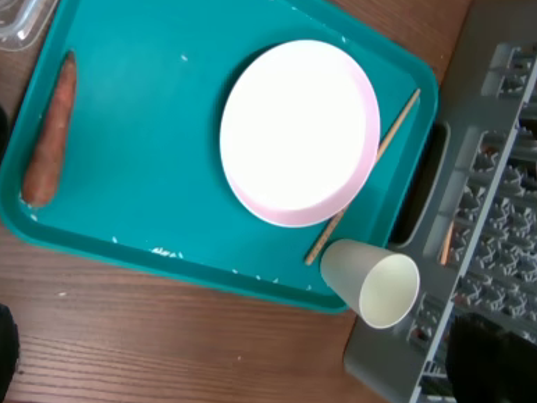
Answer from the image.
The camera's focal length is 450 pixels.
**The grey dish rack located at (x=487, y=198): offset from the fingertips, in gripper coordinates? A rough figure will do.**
Shift 26 cm right, 16 cm down and 33 cm forward.

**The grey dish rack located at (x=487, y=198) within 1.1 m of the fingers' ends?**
Yes.

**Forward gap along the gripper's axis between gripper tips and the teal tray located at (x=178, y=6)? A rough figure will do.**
Something like 35 cm.

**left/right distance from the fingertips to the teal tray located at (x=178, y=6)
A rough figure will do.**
My estimate is 5 cm left.

